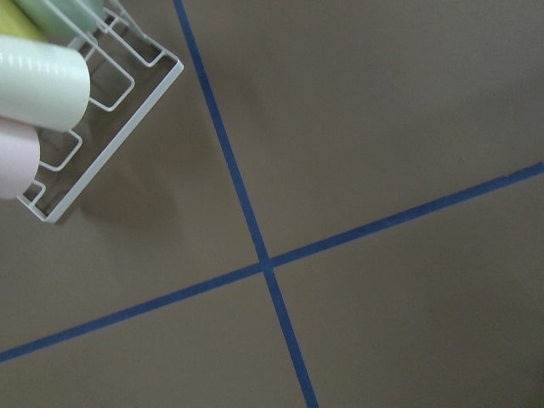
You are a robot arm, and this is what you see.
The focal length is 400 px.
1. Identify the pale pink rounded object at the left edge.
It appears to be a cup lying on its side.
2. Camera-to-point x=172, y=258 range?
15.5 inches.
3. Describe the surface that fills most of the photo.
It is a flat, plain brownish-grey surface crossed by dark blue lines.
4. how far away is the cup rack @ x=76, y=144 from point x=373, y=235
13.1 inches.
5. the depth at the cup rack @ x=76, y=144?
17.1 inches.
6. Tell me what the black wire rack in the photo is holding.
The wire rack is white, not black, and it is holding pastel-coloured cups.
